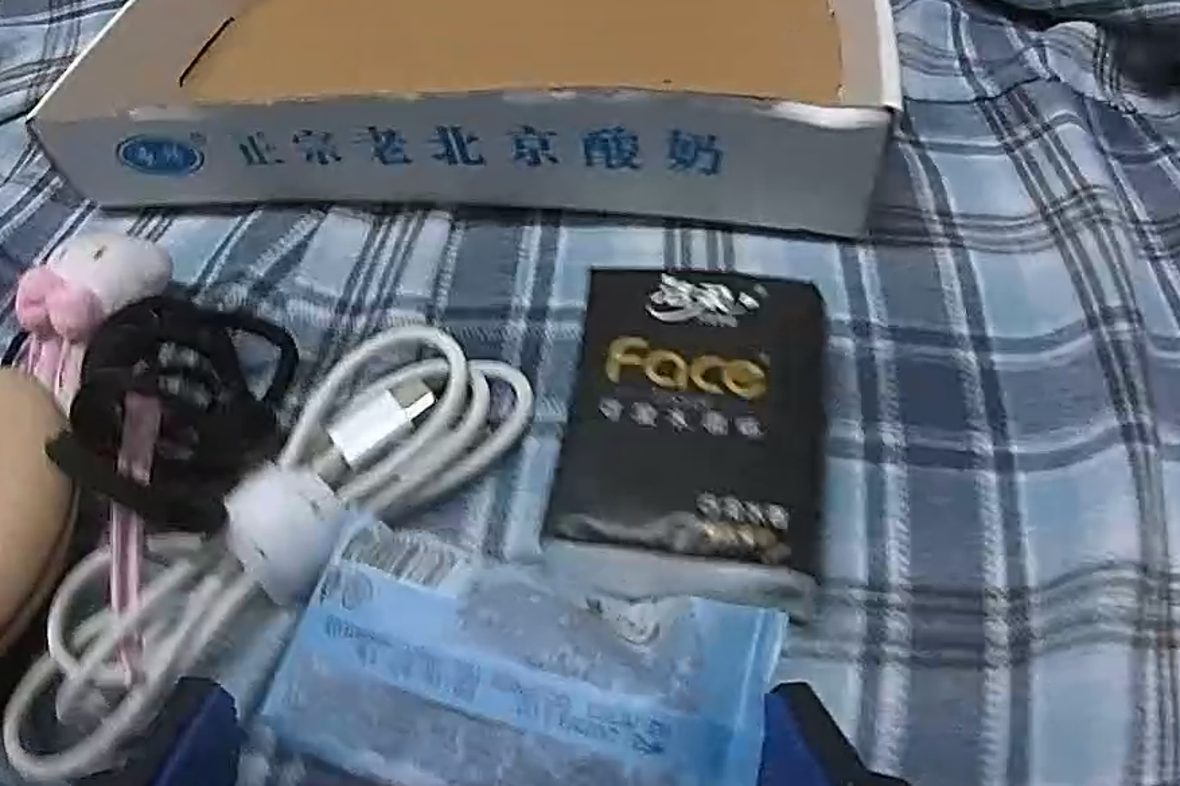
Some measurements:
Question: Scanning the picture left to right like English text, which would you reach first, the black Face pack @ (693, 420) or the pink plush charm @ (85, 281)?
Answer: the pink plush charm

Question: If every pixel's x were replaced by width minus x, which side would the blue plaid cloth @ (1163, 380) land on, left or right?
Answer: left

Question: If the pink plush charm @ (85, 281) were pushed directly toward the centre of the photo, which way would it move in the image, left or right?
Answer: right

